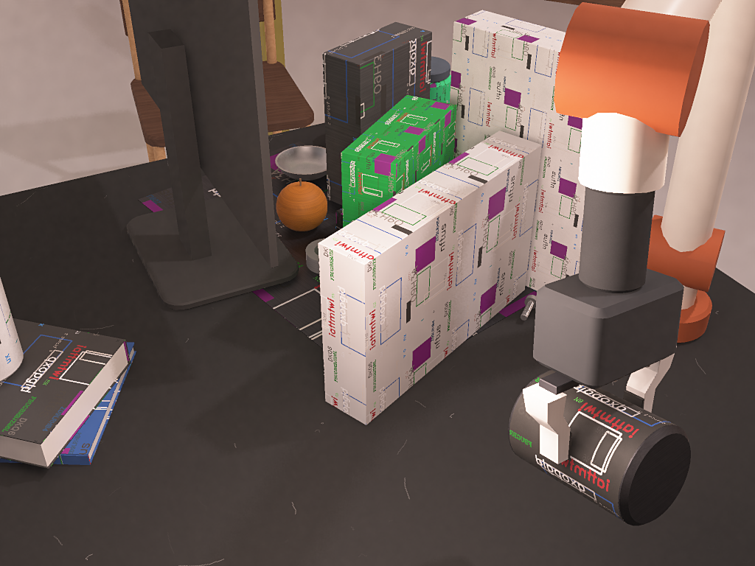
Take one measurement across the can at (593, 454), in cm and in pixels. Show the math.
True span ≈ 7.1 cm
Edges: (575, 491), (621, 398)
Span in the image = √((621 − 575)² + (491 − 398)²) = 104 px
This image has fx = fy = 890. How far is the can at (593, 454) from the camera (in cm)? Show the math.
Distance = focal length × true span / span in the image = 890 × 7.1 / 104 = 60.8 cm
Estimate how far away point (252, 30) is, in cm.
73.1
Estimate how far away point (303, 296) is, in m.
1.049
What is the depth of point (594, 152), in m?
0.540
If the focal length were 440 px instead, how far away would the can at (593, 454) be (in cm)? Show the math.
Distance = focal length × true span / span in the image = 440 × 7.1 / 104 = 30.0 cm
